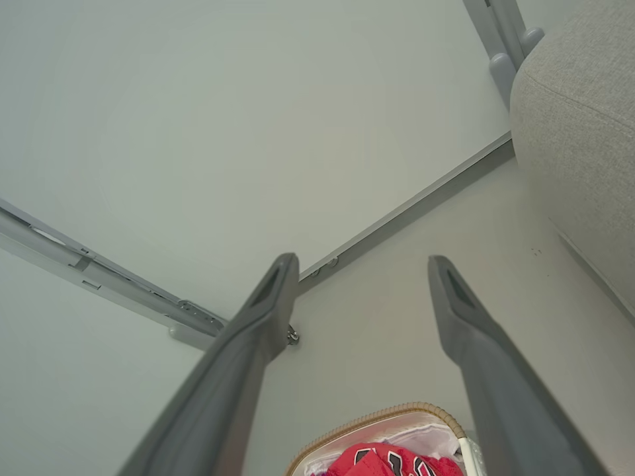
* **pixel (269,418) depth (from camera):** 80.7 centimeters
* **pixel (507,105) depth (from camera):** 66.5 centimeters
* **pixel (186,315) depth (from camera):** 100.2 centimeters
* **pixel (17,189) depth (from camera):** 76.6 centimeters
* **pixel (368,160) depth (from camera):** 74.3 centimeters
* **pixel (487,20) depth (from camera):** 58.0 centimeters
